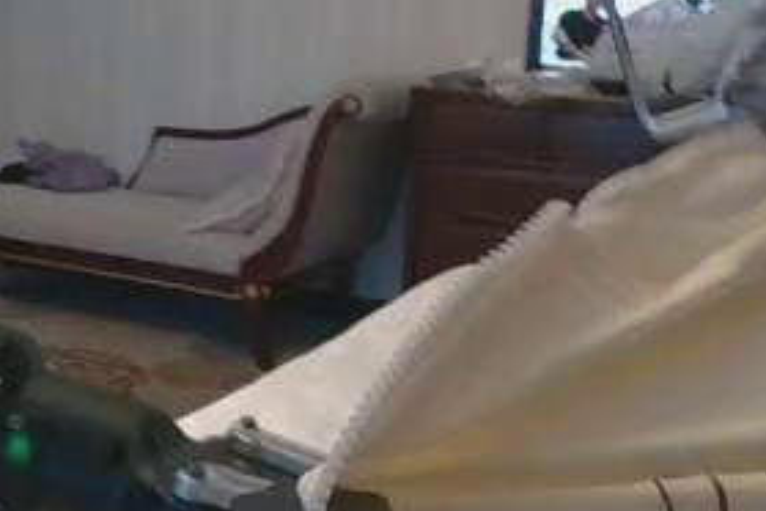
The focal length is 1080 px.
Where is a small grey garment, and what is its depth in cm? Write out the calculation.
Pixel: (56, 171)
Edge pixels: (28, 166), (111, 166)
Size in the image = 111 − 28 = 83 px
Real size ≈ 31.6 cm
Depth = focal length × real size ÷ size in the image = 1080 × 31.6 ÷ 83 = 411.2 cm
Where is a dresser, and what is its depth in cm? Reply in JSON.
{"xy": [490, 160], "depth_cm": 314.2}
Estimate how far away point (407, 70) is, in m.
3.755
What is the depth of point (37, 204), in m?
3.743
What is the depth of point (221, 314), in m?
3.848
